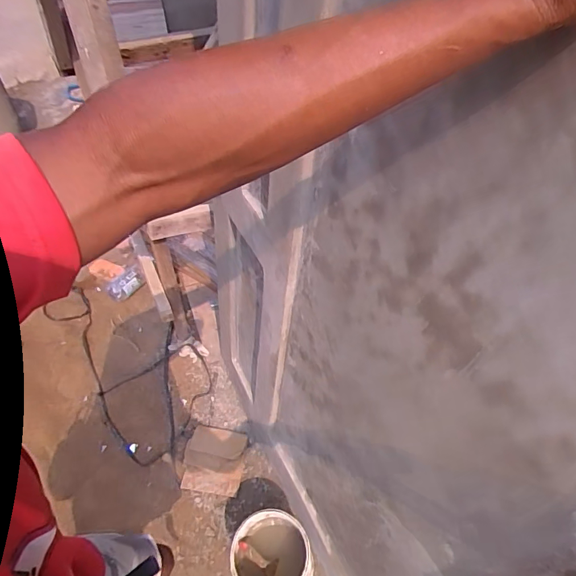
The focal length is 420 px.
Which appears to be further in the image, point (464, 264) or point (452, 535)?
point (452, 535)

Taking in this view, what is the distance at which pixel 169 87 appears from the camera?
21.9 cm

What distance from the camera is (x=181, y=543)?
3.557ft

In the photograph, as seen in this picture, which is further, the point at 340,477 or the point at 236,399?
the point at 236,399

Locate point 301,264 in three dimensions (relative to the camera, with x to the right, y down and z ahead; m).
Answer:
(0.021, -0.037, 0.672)

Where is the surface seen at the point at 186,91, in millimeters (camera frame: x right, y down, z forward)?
(-52, -102, 218)

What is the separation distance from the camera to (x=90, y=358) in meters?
1.333

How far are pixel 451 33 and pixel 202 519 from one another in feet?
3.948

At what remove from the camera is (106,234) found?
0.774ft

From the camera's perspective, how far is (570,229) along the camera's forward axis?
11.10 inches

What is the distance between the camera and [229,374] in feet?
4.322

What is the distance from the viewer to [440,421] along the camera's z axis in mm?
472

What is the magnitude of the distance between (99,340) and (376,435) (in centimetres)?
106.5

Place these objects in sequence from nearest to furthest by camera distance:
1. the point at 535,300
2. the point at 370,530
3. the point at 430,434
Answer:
the point at 535,300 → the point at 430,434 → the point at 370,530

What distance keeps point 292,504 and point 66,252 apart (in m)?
1.106

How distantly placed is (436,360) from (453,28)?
0.317 meters

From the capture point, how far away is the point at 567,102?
0.258 metres

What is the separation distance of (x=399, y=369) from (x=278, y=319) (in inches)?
12.64

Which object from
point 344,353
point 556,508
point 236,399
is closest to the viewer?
point 556,508

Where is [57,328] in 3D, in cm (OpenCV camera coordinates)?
(-75.7, 13.4, 138.4)

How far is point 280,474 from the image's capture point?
1.177m

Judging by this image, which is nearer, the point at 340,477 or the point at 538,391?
the point at 538,391

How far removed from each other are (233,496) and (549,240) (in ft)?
3.584
